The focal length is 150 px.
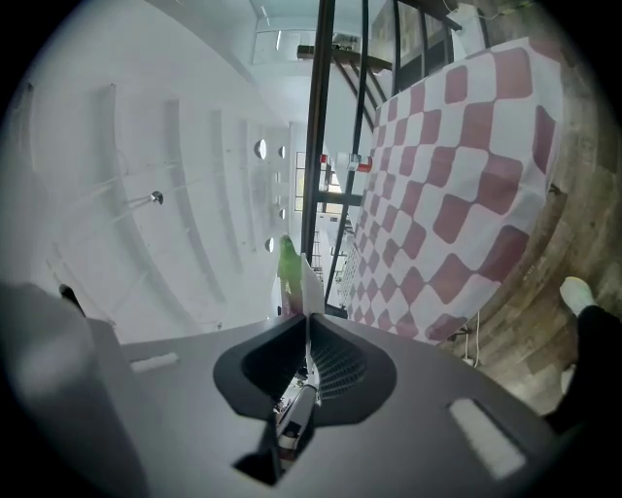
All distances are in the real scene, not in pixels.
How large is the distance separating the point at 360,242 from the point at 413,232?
378mm

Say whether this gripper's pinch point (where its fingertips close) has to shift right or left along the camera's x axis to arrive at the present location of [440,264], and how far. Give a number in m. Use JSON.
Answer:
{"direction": "right", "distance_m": 0.265}

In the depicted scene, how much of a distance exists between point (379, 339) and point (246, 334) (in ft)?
0.246

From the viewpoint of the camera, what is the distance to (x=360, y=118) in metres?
0.590

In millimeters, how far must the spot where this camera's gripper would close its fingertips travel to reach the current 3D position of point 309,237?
818

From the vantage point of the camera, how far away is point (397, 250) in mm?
405

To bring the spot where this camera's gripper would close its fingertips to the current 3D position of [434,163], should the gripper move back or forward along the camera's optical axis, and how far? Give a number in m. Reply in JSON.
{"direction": "forward", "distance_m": 0.139}

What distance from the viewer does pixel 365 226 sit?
0.651 metres

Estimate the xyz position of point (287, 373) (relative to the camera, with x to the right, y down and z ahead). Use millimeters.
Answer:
(-17, 86, 80)

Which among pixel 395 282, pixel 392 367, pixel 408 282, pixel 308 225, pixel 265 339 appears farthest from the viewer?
pixel 308 225

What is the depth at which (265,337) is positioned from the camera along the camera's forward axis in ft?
0.240

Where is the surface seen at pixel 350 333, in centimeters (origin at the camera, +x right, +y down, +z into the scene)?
(2.2, 5.1, 7.8)

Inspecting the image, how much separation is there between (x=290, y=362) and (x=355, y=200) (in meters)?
0.831

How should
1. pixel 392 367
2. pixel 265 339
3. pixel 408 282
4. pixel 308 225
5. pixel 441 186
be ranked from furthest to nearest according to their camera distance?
pixel 308 225 > pixel 408 282 > pixel 441 186 > pixel 265 339 > pixel 392 367

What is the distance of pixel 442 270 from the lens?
23.4cm

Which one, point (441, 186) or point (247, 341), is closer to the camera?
point (247, 341)

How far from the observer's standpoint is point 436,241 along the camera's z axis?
0.255m

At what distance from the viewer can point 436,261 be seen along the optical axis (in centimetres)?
25.2

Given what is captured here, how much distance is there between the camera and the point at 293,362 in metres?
0.087

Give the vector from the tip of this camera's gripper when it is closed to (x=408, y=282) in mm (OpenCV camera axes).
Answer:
(258, 43, 233)

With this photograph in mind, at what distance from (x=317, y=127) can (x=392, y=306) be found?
79.4 cm

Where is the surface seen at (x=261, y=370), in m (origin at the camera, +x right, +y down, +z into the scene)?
(-0.027, 0.068, 0.064)

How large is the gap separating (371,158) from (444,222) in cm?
39.8

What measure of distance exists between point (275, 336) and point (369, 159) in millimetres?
621

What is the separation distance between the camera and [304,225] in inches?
34.42

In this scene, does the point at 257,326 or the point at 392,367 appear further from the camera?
the point at 257,326

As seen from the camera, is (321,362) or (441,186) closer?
(321,362)
